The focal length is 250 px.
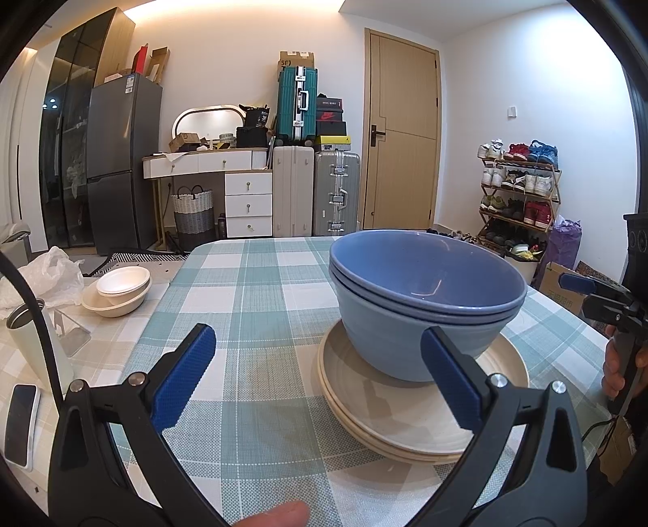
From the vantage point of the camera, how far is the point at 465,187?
2679 mm

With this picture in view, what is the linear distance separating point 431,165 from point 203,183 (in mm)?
2933

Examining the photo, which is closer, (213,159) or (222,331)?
(222,331)

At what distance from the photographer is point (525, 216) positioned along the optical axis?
5.246 ft

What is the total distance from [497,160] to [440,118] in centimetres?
148.9

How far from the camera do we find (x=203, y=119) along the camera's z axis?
83.06 inches

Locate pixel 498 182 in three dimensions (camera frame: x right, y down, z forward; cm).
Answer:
(169.8, -66.9, 180.1)

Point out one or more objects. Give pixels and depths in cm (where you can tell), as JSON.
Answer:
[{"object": "phone", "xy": [20, 422]}, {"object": "shoe rack", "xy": [518, 202], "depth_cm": 175.2}, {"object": "plastic bag", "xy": [48, 271]}, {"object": "white tumbler", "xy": [30, 345]}]

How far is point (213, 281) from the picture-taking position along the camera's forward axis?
0.485 metres

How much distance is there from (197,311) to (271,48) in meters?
3.050

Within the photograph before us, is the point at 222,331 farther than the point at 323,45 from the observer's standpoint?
No

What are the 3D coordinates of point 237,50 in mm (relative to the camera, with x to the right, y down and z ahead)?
(-922, -2344, 2031)

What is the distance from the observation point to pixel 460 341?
0.148 metres

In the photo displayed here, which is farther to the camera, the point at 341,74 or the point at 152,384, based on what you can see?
the point at 341,74

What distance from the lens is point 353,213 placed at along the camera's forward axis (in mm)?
2436

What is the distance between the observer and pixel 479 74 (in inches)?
78.72

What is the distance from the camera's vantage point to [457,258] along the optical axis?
0.288 metres

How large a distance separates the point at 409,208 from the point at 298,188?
5.747 ft
